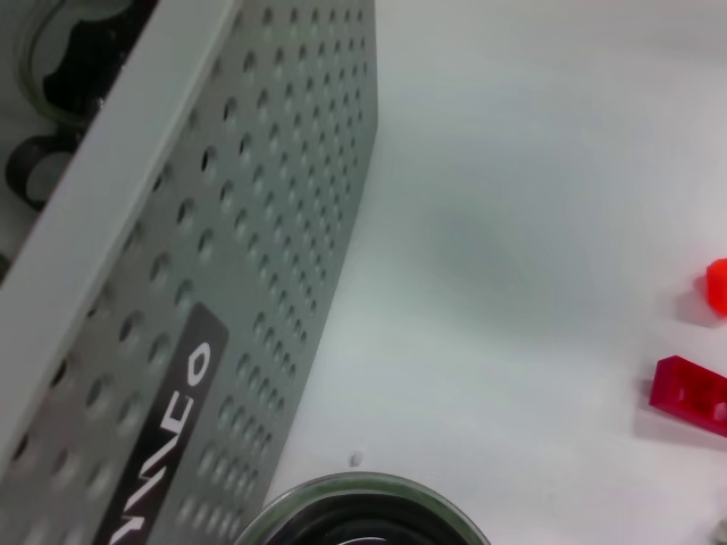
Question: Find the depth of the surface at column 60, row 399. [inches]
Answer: About 3.6 in

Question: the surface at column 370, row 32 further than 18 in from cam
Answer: No

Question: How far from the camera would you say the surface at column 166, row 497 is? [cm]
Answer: About 13.1 cm

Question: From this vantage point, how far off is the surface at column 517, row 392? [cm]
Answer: About 22.4 cm

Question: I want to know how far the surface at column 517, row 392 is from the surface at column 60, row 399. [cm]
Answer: About 16.2 cm

